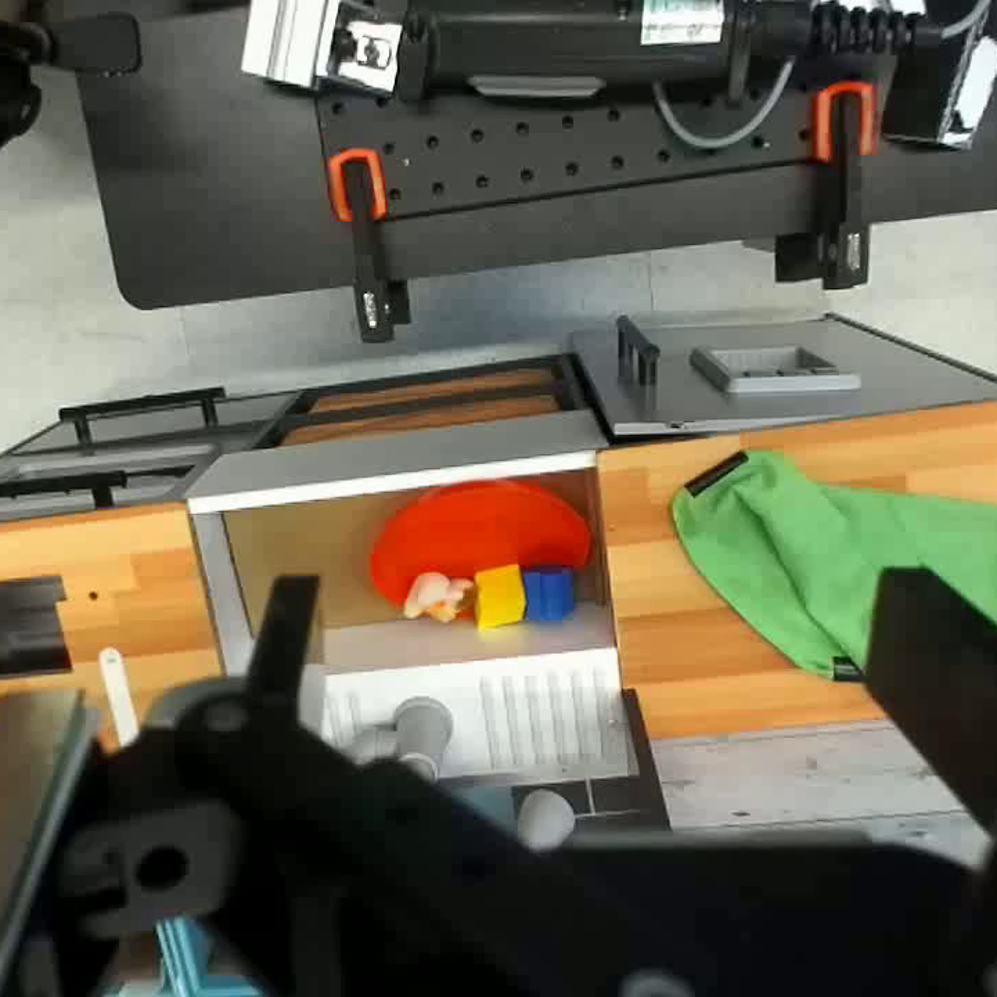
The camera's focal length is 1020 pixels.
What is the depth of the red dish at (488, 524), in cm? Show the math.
Physical span ≈ 18.2 cm
Edges: (371, 556), (578, 513)
Apparent span = √((578 − 371)² + (556 − 513)²) = 211 px
Depth = focal length × physical span ÷ apparent span = 1020 × 18.2 ÷ 211 = 88.0 cm
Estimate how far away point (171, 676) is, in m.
0.879
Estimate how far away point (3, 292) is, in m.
1.433
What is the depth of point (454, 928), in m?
0.082
